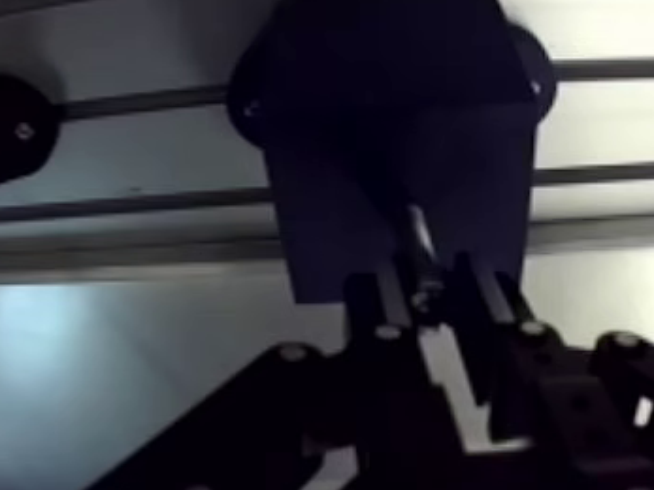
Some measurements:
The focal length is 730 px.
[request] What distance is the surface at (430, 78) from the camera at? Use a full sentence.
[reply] Looking through the camera, the surface at (430, 78) is about 19.2 centimetres away.
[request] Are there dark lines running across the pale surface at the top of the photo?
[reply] Yes, there are.
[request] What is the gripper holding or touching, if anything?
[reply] It seems to be holding a thin, shiny metallic piece between its fingers.
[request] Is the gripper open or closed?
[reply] The gripper's fingers are mostly closed, with a narrow gap between them.
